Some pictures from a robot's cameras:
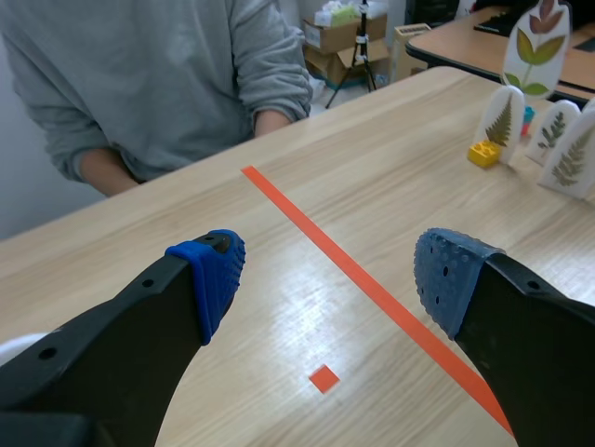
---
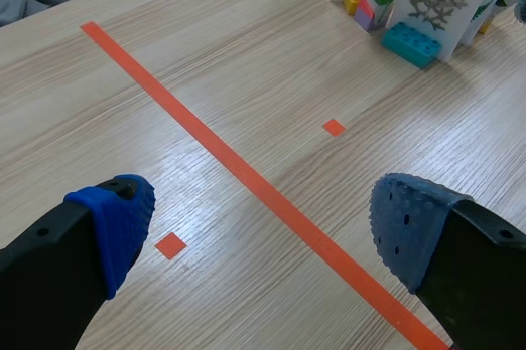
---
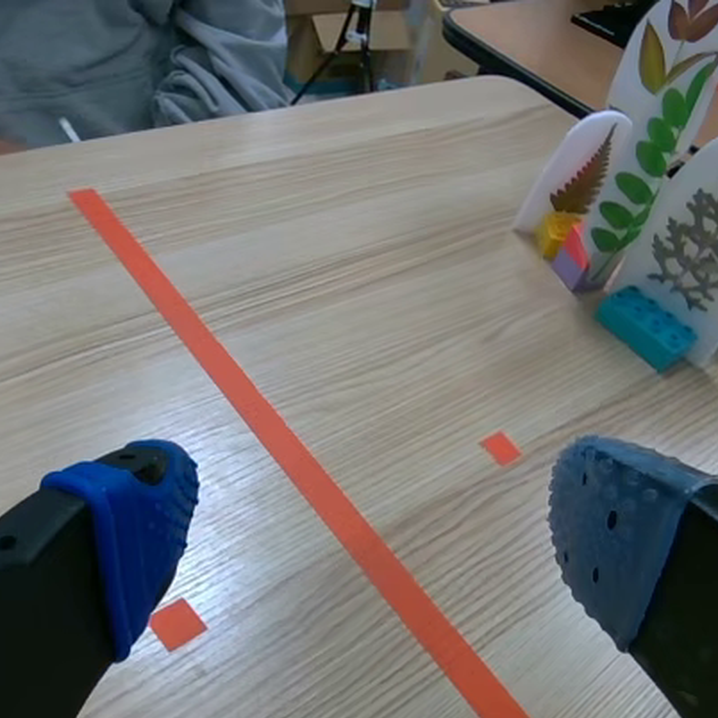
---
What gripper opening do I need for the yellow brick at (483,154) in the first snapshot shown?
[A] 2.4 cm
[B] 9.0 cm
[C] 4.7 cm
C
